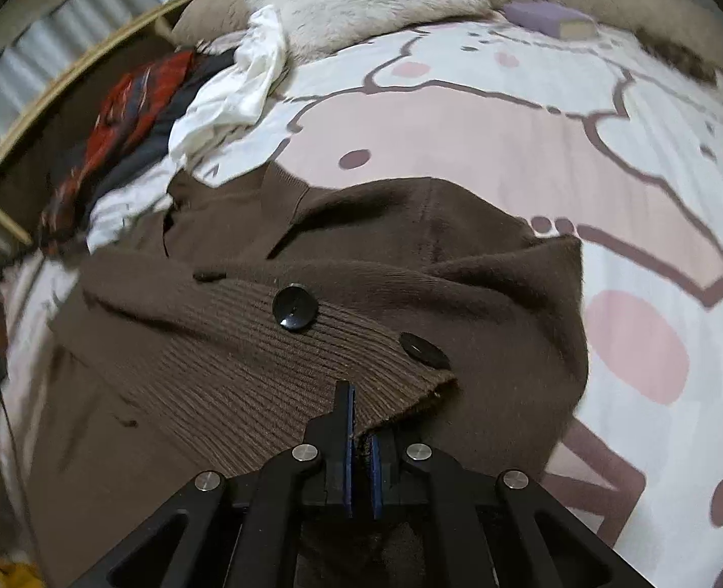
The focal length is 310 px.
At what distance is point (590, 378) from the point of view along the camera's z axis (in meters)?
0.097

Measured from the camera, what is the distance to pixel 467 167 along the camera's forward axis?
6.70 inches

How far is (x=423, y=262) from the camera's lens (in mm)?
133

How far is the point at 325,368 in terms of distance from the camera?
0.376 feet

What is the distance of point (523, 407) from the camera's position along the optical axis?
9.4 centimetres

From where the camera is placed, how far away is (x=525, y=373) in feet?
0.324

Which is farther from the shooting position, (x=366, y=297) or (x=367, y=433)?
(x=366, y=297)

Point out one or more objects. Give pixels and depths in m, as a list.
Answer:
- brown knitted cardigan (356, 246): 0.154 m
- round black buttons (296, 306): 0.125 m

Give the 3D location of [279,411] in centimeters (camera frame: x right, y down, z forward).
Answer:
(-3.2, 4.6, 11.4)

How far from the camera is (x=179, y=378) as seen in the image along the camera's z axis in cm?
13.8

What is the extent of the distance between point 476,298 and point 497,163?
105 millimetres

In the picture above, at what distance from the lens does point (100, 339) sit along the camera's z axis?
177 mm

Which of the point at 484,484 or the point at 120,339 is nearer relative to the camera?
the point at 484,484

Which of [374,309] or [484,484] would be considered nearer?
[484,484]

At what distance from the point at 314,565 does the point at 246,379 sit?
0.275 feet

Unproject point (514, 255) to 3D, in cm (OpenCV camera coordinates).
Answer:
(5.5, -1.5, 10.3)

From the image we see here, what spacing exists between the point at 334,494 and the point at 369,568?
0.054 metres

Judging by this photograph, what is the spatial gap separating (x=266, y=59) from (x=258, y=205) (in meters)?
0.284
